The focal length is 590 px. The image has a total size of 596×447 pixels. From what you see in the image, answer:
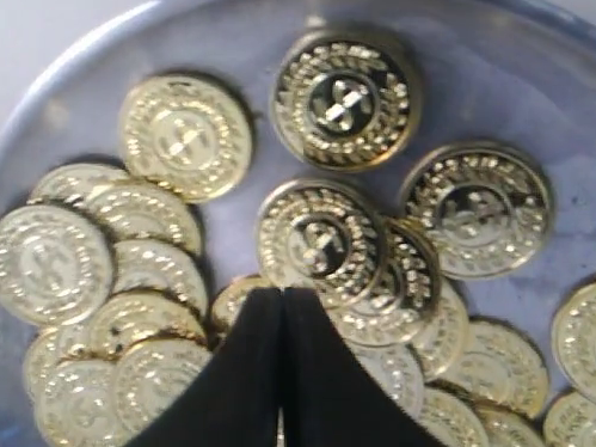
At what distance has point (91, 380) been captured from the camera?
0.540 ft

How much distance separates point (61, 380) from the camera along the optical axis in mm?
166

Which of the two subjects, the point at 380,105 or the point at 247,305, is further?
the point at 380,105

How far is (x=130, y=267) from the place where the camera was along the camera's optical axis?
0.155 m

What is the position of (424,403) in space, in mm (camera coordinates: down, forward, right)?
(45, 155, 32)

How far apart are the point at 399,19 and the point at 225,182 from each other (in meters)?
0.057

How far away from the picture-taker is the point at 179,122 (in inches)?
5.55

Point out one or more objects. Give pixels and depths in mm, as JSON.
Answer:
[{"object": "plate", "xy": [56, 111], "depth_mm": 141}]

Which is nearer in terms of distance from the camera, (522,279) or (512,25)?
(512,25)

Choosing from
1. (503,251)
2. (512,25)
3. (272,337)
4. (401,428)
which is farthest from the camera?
(503,251)

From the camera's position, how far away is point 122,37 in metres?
0.131

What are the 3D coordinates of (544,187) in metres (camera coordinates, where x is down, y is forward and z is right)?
(-0.008, 0.133, 0.055)

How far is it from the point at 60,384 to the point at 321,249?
8.4 centimetres

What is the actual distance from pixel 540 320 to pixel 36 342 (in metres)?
0.134

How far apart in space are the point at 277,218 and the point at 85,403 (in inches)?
3.01

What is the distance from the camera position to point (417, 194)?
0.140 metres

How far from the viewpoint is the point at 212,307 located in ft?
0.525

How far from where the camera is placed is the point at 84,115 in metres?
0.142
